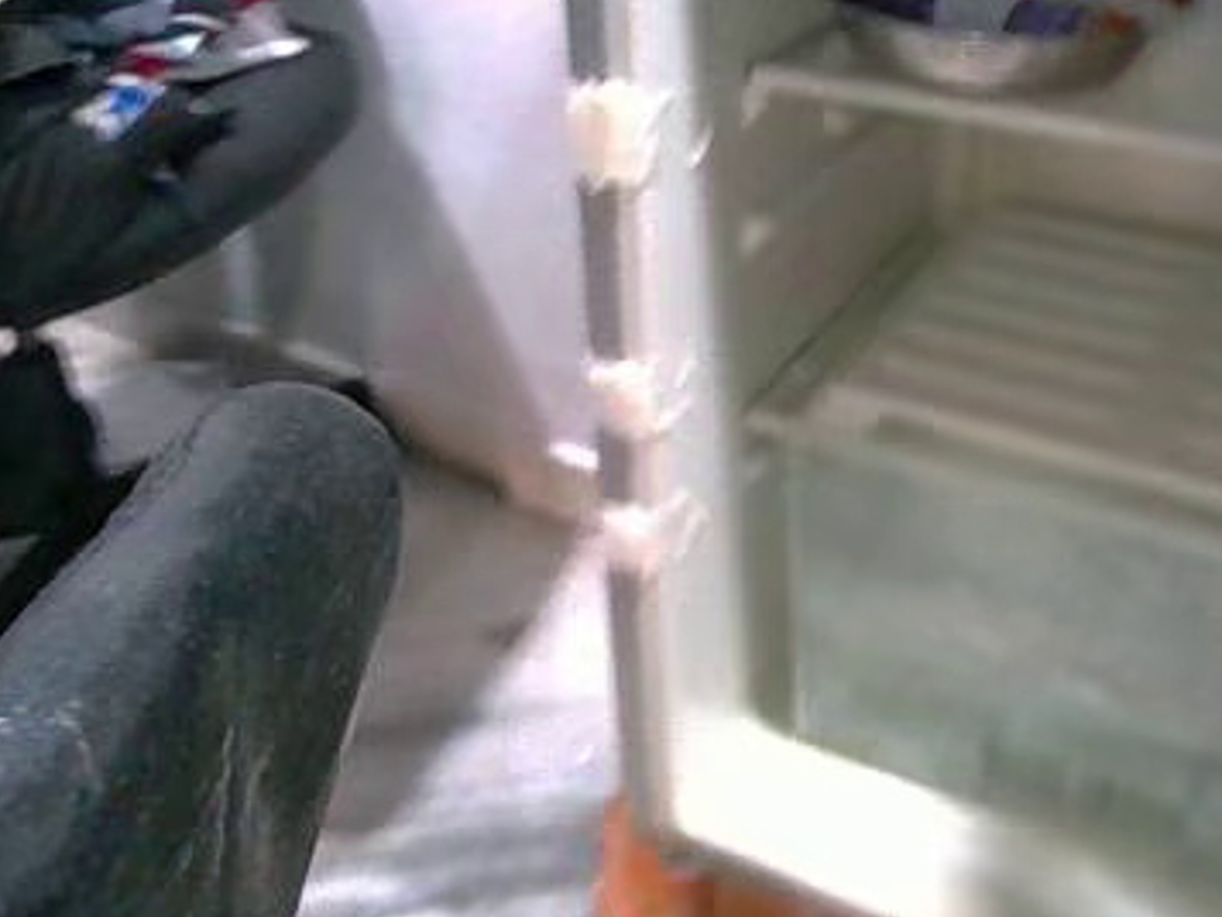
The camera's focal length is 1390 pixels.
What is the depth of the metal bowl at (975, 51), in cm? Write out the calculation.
Physical span ≈ 11.5 cm
Edge pixels: (859, 50), (1133, 54)
Apparent span = sqrt((1133 - 859)^2 + (54 - 50)^2) = 274 px
Depth = focal length * physical span / apparent span = 1390 * 11.5 / 274 = 58.3 cm
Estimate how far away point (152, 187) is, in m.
0.96
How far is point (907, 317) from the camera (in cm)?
74.1
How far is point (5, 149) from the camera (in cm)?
89.0
